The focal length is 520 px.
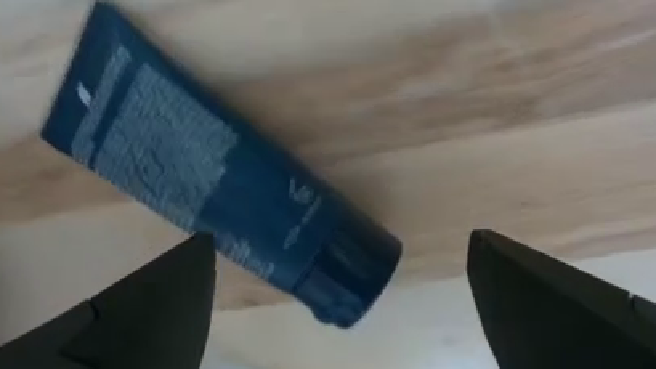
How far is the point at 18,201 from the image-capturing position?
166mm

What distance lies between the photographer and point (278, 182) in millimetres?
137

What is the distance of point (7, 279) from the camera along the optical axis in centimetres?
17.9

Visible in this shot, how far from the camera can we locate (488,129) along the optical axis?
0.492ft

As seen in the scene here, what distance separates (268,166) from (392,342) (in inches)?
3.34

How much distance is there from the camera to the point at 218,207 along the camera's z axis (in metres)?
0.140

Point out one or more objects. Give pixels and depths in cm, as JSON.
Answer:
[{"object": "dark blue tube", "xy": [214, 186], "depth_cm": 14.0}]

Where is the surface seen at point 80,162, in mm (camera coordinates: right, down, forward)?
(-73, -6, 149)

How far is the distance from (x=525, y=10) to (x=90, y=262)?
0.512ft

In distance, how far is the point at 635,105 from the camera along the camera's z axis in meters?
0.146

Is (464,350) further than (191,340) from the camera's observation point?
Yes

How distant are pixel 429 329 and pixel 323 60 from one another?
9.9 cm

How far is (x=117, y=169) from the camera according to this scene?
14.5cm

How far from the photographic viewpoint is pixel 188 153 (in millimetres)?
140

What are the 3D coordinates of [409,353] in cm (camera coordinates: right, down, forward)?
(2.8, 5.9, 18.6)

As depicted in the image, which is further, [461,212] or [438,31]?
[461,212]

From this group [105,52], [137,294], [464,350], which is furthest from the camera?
[464,350]
